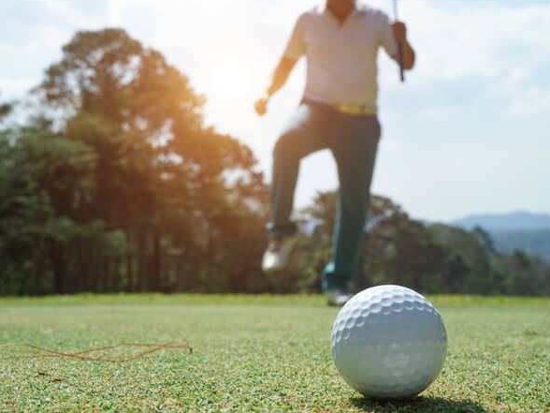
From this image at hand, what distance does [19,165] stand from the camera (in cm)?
2507

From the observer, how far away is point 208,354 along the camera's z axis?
2803 mm

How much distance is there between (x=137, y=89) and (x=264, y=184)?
6.62m

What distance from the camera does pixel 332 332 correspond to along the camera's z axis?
7.19 ft

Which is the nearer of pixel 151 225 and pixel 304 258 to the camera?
pixel 151 225

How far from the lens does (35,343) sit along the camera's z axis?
3.34 metres

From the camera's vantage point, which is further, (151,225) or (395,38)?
(151,225)

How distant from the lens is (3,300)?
10348mm

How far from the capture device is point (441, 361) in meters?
1.97

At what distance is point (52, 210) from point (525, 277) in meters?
33.2

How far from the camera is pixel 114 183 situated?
1004 inches

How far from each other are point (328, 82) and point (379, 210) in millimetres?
26907

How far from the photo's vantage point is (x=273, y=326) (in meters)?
4.44

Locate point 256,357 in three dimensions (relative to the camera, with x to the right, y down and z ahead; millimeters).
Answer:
(-77, 636, 2677)

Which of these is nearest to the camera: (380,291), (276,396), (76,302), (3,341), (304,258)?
(276,396)

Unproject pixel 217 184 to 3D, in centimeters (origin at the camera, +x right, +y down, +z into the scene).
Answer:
(-237, -87, 2658)

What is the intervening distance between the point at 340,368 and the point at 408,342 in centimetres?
23

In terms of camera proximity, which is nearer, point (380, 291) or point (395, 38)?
point (380, 291)

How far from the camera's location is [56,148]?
24.4m

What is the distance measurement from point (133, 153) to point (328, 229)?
36.8ft

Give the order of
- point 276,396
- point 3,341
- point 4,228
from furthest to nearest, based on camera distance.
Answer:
point 4,228, point 3,341, point 276,396

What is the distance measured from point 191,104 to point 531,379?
25292mm

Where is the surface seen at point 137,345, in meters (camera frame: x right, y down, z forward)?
(-0.68, 0.69, 3.17)
